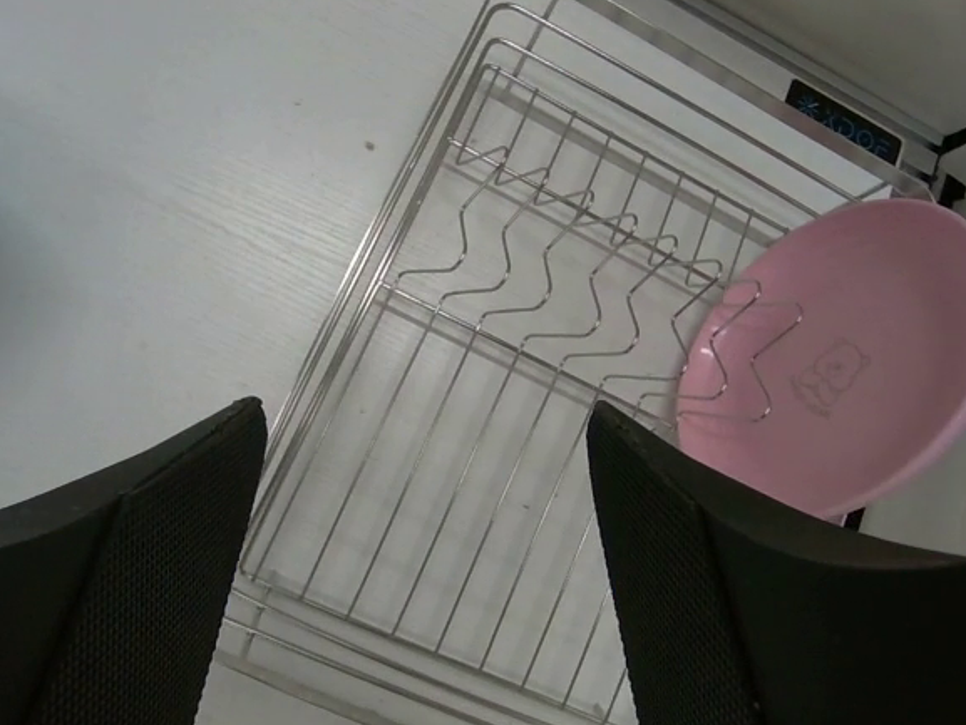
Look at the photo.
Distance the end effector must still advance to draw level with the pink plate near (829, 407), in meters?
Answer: 0.117
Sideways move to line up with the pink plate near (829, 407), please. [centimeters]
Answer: 21.1 to the right
